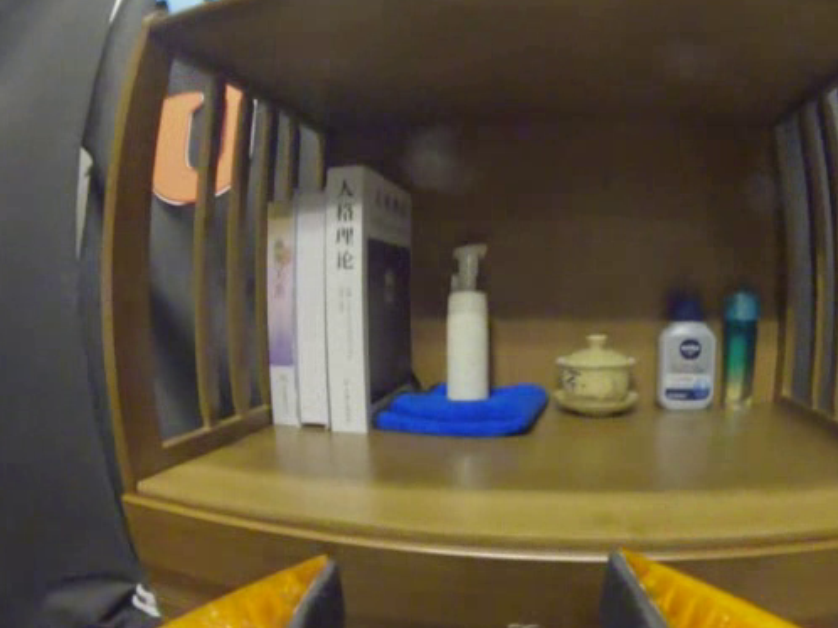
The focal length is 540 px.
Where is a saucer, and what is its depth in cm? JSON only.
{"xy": [579, 406], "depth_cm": 51.9}
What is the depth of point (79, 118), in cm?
84.2
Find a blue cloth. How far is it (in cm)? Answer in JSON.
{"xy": [423, 411], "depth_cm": 47.4}
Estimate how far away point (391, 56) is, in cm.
38.2
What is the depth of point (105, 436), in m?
0.98
